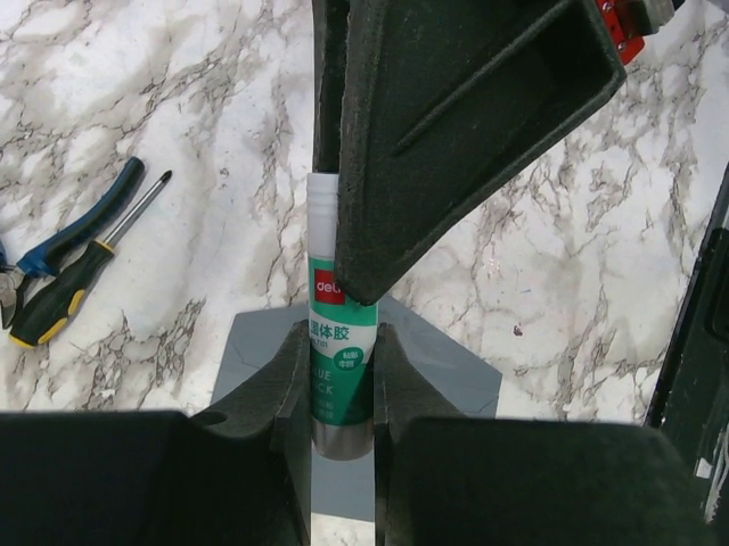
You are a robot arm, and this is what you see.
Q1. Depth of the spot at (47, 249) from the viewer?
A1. About 0.303 meters

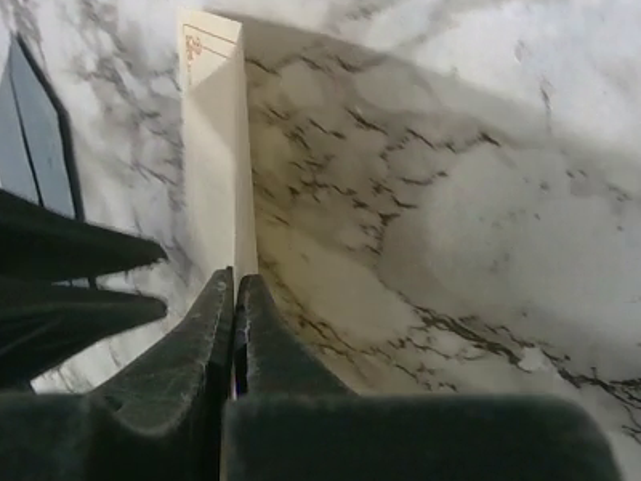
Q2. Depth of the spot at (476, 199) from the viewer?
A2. About 0.156 meters

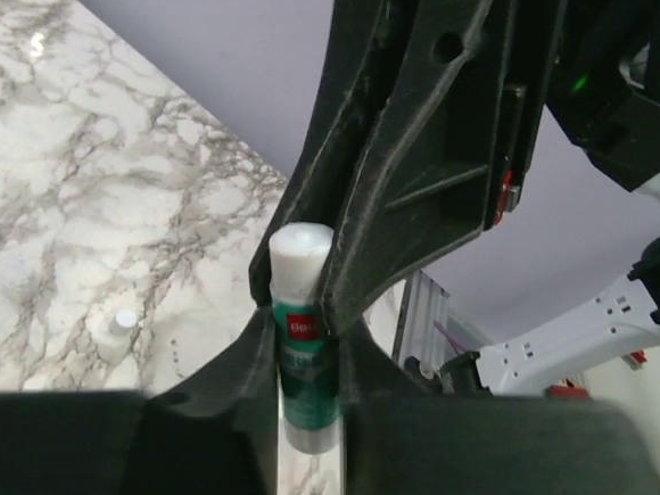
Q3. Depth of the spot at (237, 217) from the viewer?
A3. About 0.625 meters

